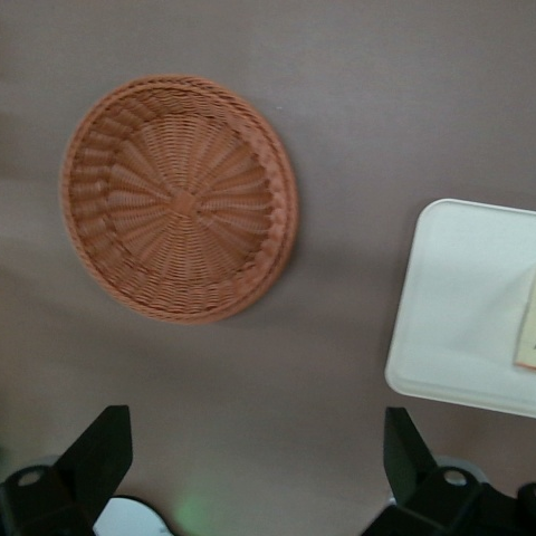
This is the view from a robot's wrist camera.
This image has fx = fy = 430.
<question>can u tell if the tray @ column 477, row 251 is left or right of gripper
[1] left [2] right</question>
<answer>[2] right</answer>
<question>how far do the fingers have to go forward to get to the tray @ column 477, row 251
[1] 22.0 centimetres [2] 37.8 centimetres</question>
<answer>[2] 37.8 centimetres</answer>
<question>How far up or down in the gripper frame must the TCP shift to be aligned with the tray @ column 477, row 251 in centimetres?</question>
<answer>Up 1.7 centimetres.</answer>
